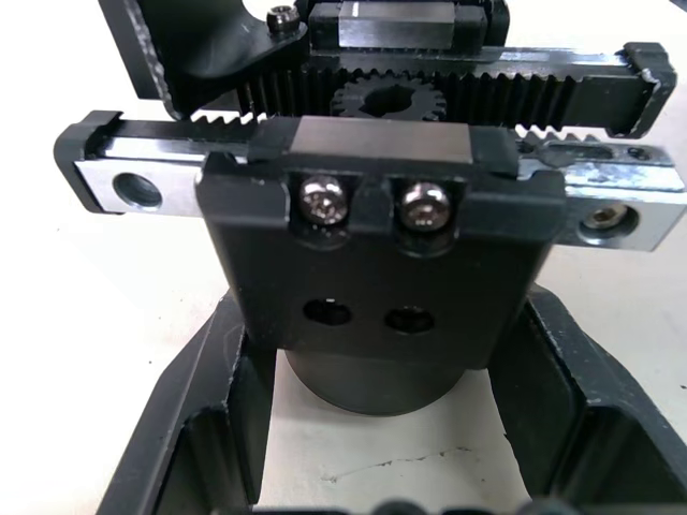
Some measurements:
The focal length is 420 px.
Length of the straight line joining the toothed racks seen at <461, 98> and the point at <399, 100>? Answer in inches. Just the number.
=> 0.4
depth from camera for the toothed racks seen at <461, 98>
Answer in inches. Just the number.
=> 2.7
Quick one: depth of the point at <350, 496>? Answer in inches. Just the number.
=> 3.2
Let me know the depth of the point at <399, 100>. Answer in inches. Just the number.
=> 2.6
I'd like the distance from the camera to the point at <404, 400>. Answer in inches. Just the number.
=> 3.3
